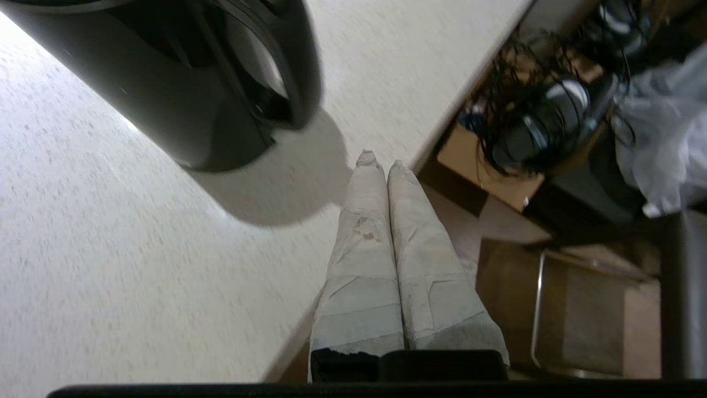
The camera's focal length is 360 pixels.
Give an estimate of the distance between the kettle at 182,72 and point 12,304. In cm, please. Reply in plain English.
The straight-line distance between the kettle at 182,72 and point 12,304 is 28.1 cm.
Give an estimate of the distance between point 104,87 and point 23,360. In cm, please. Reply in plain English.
The straight-line distance between point 104,87 and point 23,360 is 26.0 cm.
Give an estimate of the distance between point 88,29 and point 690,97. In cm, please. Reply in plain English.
The straight-line distance between point 88,29 and point 690,97 is 123.8 cm.
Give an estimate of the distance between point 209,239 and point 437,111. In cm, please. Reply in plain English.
The straight-line distance between point 209,239 and point 437,111 is 26.7 cm.
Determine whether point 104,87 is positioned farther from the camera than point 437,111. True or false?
False
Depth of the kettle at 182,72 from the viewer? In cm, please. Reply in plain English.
The kettle at 182,72 appears at a camera distance of 19.2 cm.
